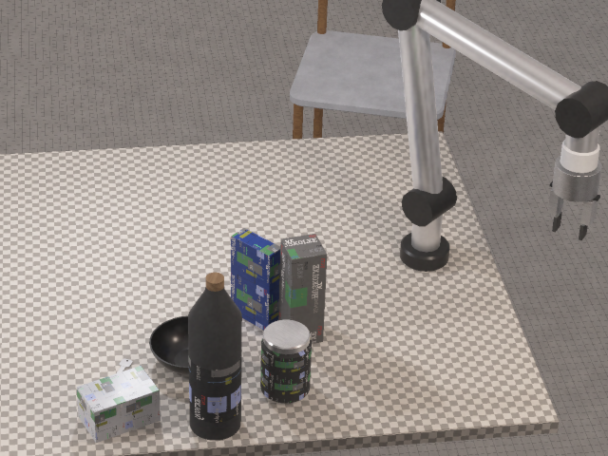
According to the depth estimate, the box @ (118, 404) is 8.8 feet from the camera.
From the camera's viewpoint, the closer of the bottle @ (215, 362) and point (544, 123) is the bottle @ (215, 362).
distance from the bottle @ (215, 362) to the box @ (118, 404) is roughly 0.6 feet
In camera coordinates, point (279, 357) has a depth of 9.0 feet.
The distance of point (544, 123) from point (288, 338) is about 9.1 feet.
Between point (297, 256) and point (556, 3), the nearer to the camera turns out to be point (297, 256).
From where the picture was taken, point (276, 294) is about 9.6 feet away.
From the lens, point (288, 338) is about 9.0 feet away.
